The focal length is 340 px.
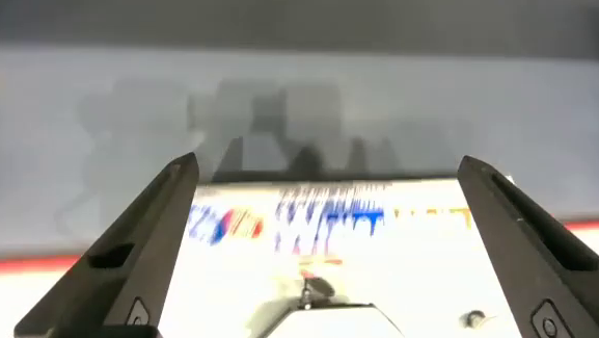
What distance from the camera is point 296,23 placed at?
262 millimetres

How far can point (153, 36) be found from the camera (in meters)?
0.24

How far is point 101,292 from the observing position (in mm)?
70

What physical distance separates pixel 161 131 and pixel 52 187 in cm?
7.0

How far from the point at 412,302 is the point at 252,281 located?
115mm

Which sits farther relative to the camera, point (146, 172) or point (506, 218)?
point (146, 172)

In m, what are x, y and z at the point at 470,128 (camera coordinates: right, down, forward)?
(0.133, -0.031, 0.262)

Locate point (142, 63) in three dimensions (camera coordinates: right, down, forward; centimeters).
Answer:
(-10.5, -7.0, 23.5)

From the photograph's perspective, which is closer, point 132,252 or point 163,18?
point 132,252

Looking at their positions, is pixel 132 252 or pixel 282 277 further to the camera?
pixel 282 277

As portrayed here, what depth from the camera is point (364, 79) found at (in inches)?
10.21

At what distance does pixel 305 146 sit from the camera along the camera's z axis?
0.24 meters

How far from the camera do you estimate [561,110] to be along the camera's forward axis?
281 millimetres

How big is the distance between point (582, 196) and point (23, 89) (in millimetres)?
403

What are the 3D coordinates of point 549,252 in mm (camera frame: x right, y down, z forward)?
(60, 20, 79)

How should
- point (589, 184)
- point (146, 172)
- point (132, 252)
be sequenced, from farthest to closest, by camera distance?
point (589, 184) → point (146, 172) → point (132, 252)

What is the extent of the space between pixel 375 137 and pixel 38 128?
21.8 cm

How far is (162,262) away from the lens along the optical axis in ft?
0.31

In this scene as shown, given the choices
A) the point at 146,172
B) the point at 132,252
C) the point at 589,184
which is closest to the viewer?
the point at 132,252

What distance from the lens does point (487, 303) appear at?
0.817 feet

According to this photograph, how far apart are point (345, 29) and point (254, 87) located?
8.7 centimetres

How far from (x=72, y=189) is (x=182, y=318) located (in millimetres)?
104

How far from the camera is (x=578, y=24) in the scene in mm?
309
